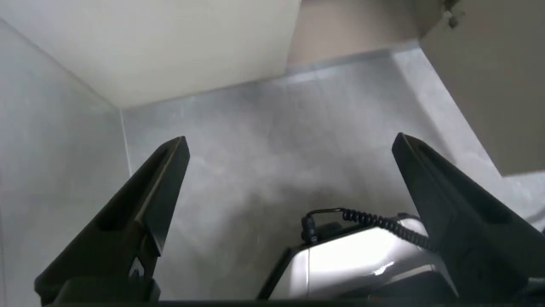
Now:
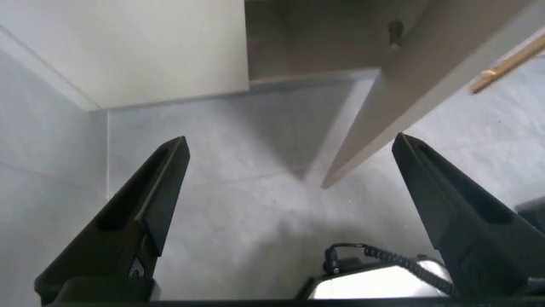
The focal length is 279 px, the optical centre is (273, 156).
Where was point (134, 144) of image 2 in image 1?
[156, 144]
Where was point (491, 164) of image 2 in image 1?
hidden
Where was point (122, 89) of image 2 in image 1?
[144, 85]
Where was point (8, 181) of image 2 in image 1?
[47, 215]
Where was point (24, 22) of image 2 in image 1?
[38, 19]
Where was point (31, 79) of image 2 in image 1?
[45, 86]
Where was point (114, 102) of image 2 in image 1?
[133, 100]
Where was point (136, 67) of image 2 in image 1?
[166, 60]
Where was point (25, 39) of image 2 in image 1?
[39, 40]
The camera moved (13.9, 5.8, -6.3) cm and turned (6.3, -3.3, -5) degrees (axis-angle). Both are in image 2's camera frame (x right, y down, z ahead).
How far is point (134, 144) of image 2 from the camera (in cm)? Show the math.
Match in image 1: (156, 144)
Lens distortion: small
Without the rotation = (156, 144) rotated by (-6.3, 3.3, 5) degrees = (175, 165)
Disparity in x = 175 - 134 = 41 px
Pixels from centre = 175 - 273 = -98 px
Depth = (focal length * move right - pixels from centre * move ahead) / disparity = (279 * 13.9 - (-98) * (-6.3)) / 41 = (3878.1 - 617.4) / 41 = 3260.7 / 41 = 79.5 cm
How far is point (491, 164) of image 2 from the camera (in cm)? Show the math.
Match in image 1: hidden, so can't triangulate
Estimated depth: about 85.3 cm
